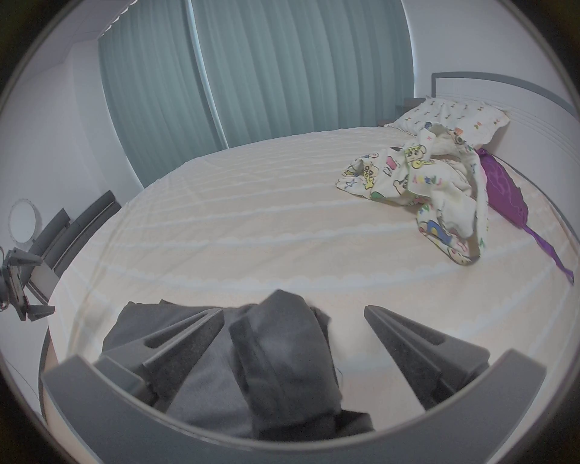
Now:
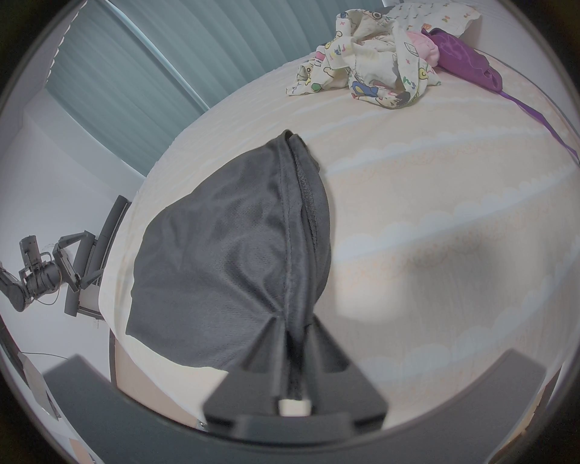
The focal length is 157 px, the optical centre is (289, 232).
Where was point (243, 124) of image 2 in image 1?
[280, 204]
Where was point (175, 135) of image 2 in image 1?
[187, 158]
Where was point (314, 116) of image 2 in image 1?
[383, 246]
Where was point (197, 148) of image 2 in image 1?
[211, 200]
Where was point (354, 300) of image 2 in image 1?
out of view
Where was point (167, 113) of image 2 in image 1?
[188, 134]
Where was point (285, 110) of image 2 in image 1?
[340, 213]
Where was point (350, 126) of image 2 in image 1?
[428, 284]
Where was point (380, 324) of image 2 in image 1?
out of view
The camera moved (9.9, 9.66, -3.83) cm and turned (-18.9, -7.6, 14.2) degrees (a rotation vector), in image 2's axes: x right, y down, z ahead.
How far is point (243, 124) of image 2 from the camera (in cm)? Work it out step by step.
Same point in image 1: (280, 204)
Lens distortion: too large to triangulate
Estimated depth ≈ 30.4 cm
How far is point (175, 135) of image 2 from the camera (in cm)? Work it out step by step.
Same point in image 1: (187, 158)
Lens distortion: too large to triangulate
Estimated depth ≈ 135.7 cm
